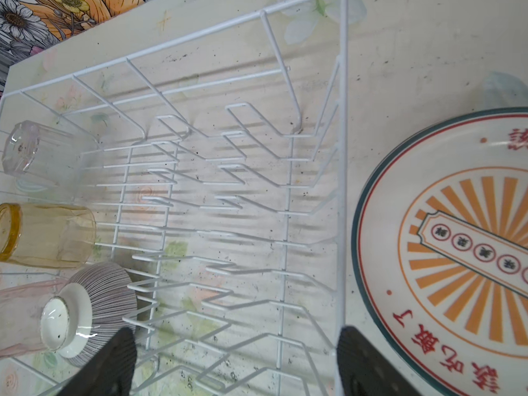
> Say right or left: which way should the top plate at <486, 236> move to be centred horizontally in this photo?
left
> Without moving the dish rack at <213, 182>, would the gripper need to be moved left to get in line with it?
yep
> What is the depth of the top plate at <486, 236> relative to the dish rack at <213, 182>, as seen from the camera: farther or closer?
closer
